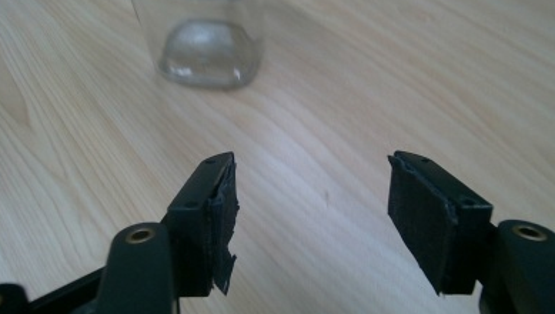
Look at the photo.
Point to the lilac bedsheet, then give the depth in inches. lilac bedsheet not visible
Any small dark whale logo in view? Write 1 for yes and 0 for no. 0
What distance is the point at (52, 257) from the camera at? 6.1 inches
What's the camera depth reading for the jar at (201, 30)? 8.4 inches
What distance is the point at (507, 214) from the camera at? 7.1 inches
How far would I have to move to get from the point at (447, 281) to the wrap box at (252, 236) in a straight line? can't see any wrap box
